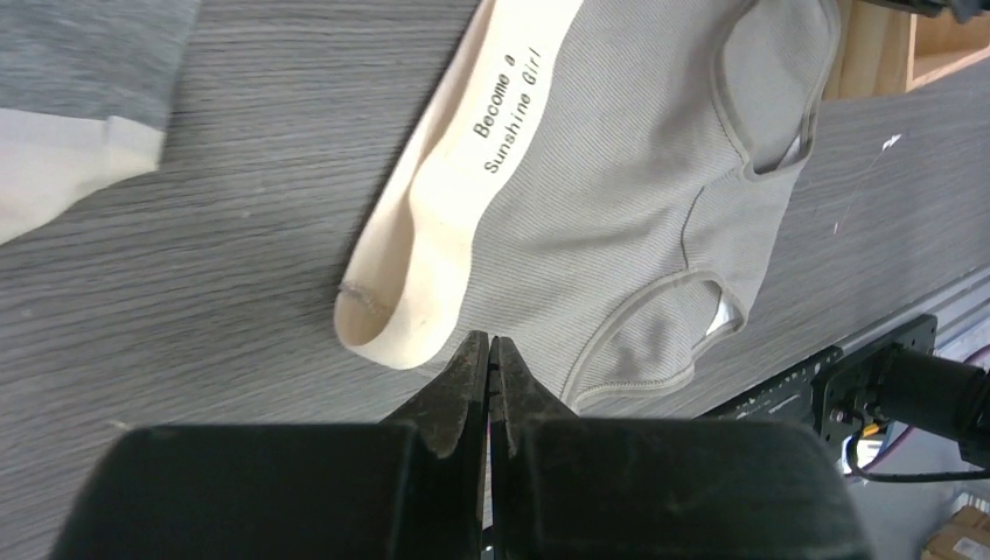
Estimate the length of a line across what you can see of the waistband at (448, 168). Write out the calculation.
Real size ≈ 4.0 cm
Endpoints: (404, 150), (499, 189)
Apparent size = √((499 − 404)² + (189 − 150)²) = 103 px
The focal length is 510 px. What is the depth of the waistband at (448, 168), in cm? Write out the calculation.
Depth = focal length × real size / apparent size = 510 × 4.0 / 103 = 19.8 cm
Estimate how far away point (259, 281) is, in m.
0.17
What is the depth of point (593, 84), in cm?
22.9
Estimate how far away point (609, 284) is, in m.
0.26
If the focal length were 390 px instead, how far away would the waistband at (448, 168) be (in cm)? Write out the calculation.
Depth = focal length × real size / apparent size = 390 × 4.0 / 103 = 15.1 cm
